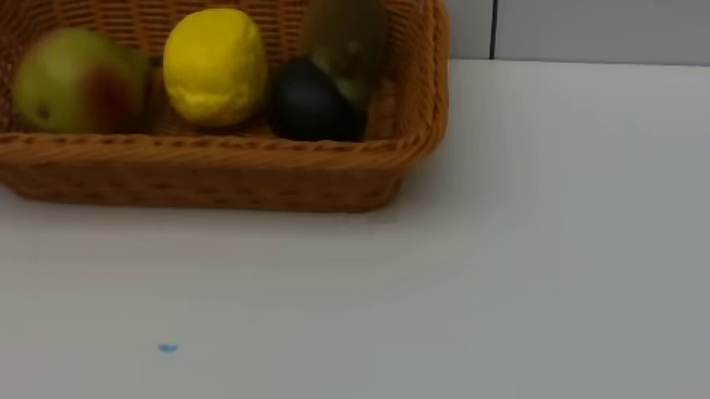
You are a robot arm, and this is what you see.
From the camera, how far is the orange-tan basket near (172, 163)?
19.1 inches
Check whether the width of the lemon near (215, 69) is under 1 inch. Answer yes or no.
No
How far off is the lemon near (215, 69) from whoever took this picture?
21.2 inches
